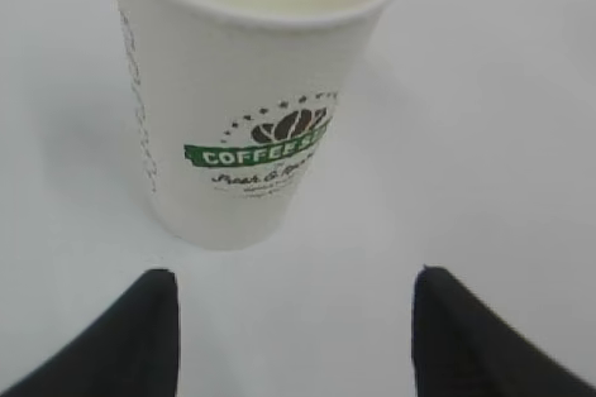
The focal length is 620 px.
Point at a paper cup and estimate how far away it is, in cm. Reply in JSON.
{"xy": [247, 60], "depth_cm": 15.8}
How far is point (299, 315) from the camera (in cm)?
22.8
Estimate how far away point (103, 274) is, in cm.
22.6
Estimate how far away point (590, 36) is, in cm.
41.3
